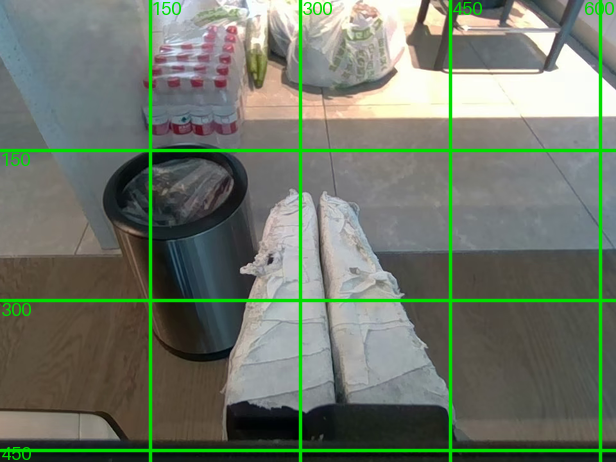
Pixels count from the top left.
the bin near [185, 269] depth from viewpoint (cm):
57.3
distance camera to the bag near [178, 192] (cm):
63.1
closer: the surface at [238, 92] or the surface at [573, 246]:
surface at [573, 246]
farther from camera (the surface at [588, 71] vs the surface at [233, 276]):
surface at [588, 71]
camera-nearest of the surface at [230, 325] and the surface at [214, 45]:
surface at [230, 325]
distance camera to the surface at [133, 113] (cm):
101.2
